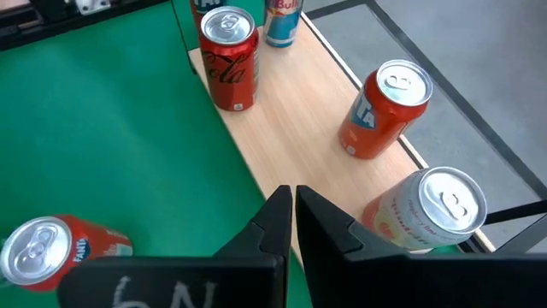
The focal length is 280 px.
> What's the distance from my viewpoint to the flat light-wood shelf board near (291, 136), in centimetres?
37.3 cm
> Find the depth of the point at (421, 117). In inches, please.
56.1 in
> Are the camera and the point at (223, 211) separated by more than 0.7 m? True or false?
false
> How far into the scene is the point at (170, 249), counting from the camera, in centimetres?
34.9 cm
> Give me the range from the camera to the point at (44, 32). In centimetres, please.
47.2 cm
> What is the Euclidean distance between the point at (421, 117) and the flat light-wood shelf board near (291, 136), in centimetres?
130.1 cm
